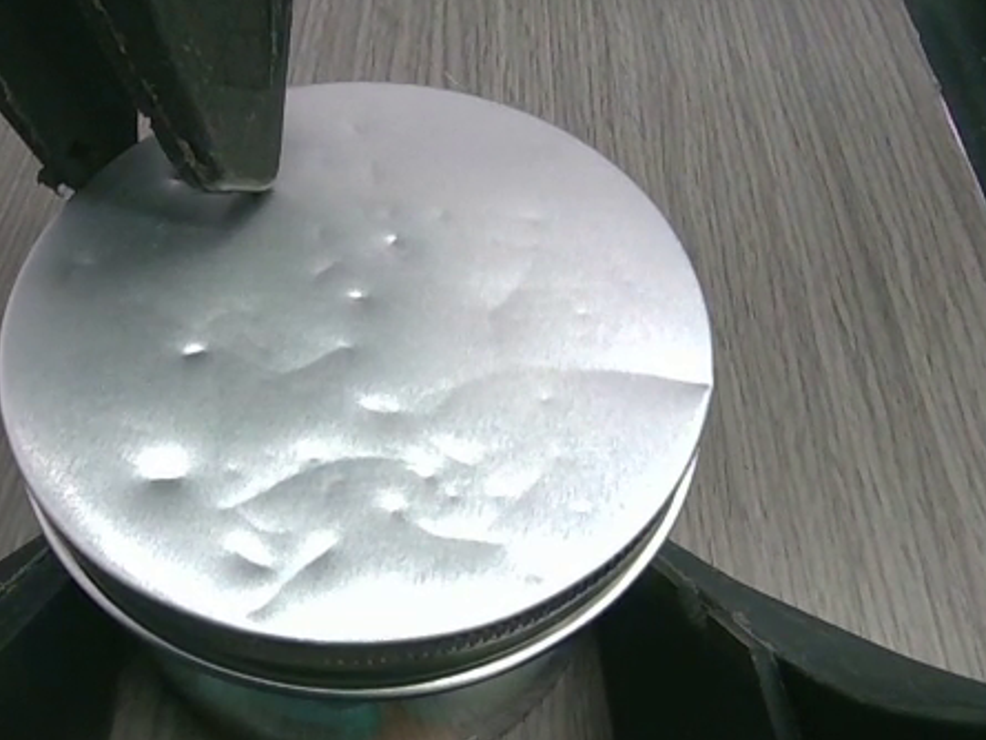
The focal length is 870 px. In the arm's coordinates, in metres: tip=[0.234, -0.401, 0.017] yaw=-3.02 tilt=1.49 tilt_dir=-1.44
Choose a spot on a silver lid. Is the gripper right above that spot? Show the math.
Silver lid: at (368, 404)
Spot straight below the gripper: (363, 532)
Error right in the image ≈ 0.004 m
Error up in the image ≈ -0.016 m, ignoring height (the point only appears above the landing spot because of the viewpoint)
Image right, in the arm's axes = (cos(yaw), sin(yaw)) = (cos(-3.02), sin(-3.02)) = (-0.993, -0.121)
Image up, in the arm's axes = (-sin(yaw), cos(yaw)) = (0.121, -0.993)
Move = error right × image right + error up × image up = 0.004 × (-0.993, -0.121) + (-0.016) × (0.121, -0.993) = (-0.006, 0.015) m
Goal = tip + move = (0.234, -0.401) + (-0.006, 0.015) = (0.228, -0.386) m
Length of the move = √((-0.006)² + 0.015²) = 0.016 m
Lined up (within 0.02 m)? 0.016 < 0.02, so yes
